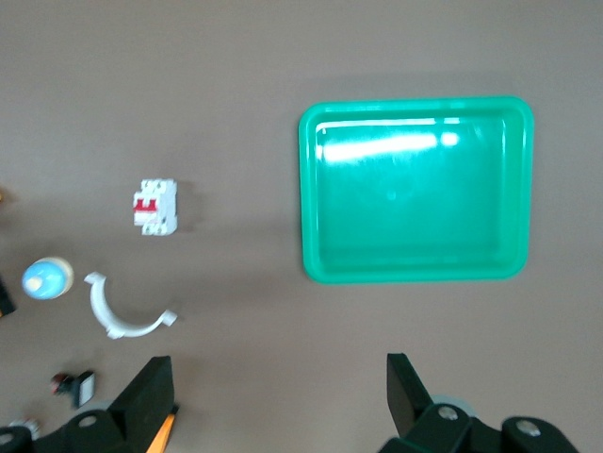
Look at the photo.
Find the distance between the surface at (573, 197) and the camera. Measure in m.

~0.55 meters

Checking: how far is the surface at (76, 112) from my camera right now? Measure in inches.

~22 inches

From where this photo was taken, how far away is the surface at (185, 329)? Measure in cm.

~59 centimeters

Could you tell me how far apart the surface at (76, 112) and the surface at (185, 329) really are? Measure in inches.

~15 inches

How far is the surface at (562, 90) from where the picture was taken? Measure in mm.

~527 millimeters

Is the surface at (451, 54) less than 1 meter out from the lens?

yep

